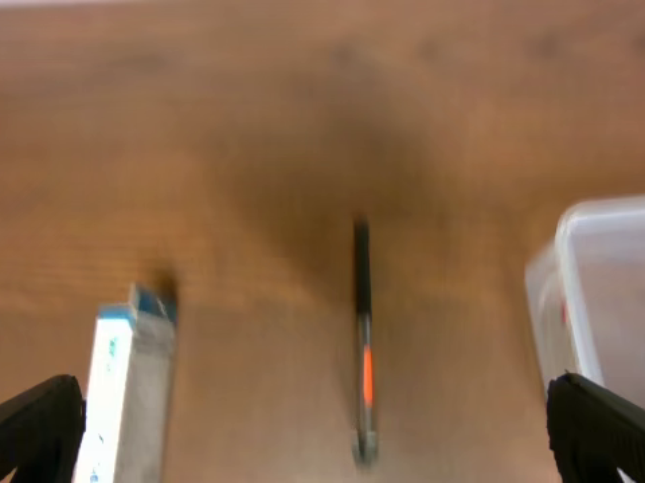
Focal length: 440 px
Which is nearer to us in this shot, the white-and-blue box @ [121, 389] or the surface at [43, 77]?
the white-and-blue box @ [121, 389]

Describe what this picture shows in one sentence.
A blurry view from a gripper shows a brown wooden surface with a slim black, clear and orange pen-like object in the middle, a white-and-blue box on the left and a translucent plastic container on the right.

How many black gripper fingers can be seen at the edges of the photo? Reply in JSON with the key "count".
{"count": 2}

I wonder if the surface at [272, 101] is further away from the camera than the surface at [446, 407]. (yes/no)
yes

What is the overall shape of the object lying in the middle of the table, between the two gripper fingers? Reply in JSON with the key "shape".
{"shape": "long and thin"}

